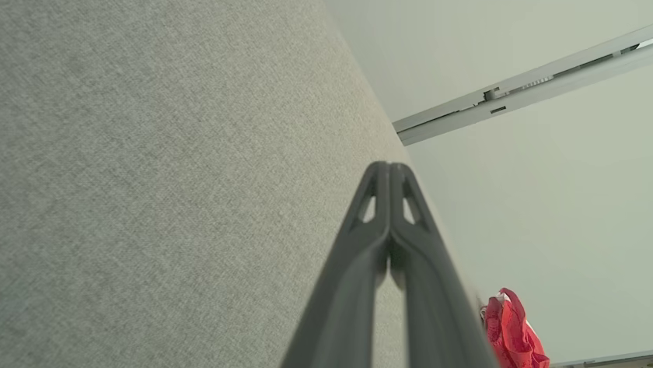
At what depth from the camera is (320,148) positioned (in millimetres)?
314

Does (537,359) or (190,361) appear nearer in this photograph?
(190,361)

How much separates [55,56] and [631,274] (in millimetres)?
1361

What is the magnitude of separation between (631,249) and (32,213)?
4.162 ft

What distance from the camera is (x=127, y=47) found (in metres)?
0.197

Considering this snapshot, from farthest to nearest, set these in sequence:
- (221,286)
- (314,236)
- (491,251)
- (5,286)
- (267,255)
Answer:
1. (491,251)
2. (314,236)
3. (267,255)
4. (221,286)
5. (5,286)

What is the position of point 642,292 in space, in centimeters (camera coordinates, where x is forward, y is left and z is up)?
(104.5, -95.6, -33.5)

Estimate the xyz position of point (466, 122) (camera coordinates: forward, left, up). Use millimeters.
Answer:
(858, -330, 145)

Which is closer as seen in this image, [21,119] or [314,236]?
[21,119]

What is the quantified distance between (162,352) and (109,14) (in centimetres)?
16.3

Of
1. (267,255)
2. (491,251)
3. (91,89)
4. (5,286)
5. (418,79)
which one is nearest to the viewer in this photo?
(5,286)

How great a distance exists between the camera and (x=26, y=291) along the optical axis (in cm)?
14.9

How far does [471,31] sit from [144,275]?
75.4 cm

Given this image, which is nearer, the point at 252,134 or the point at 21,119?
the point at 21,119

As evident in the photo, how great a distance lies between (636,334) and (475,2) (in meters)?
1.206

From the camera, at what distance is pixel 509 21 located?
0.699 metres

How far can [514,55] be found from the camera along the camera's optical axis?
2.417ft

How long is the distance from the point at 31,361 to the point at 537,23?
2.766 feet

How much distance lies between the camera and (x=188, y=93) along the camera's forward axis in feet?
0.723

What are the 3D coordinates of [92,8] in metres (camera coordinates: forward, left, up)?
(0.187, 0.112, 0.084)

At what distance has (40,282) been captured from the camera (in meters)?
0.153

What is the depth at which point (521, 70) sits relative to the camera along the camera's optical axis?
751mm

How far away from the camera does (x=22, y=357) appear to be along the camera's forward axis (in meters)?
0.146
